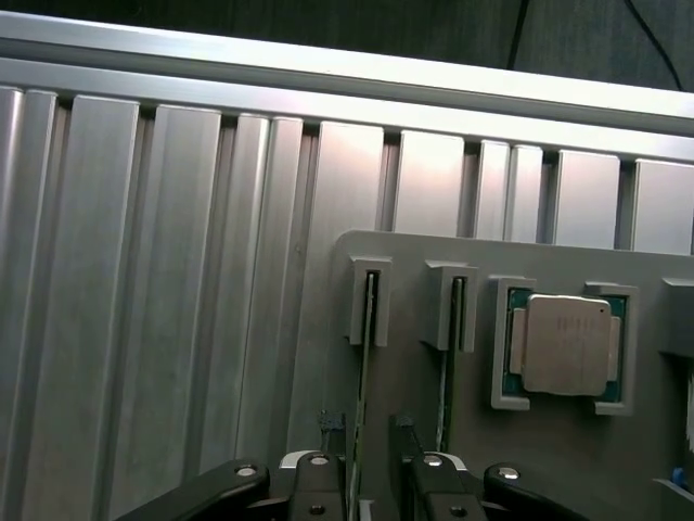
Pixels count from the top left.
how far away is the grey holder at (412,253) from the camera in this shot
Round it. 8 inches.
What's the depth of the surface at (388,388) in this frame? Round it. 8 inches.
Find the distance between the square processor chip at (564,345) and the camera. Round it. Its depth is about 7 inches.
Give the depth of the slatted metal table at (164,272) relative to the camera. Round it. 8 inches from the camera.
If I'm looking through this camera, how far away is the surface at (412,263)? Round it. I'd say 8 inches.
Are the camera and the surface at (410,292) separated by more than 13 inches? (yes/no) No.
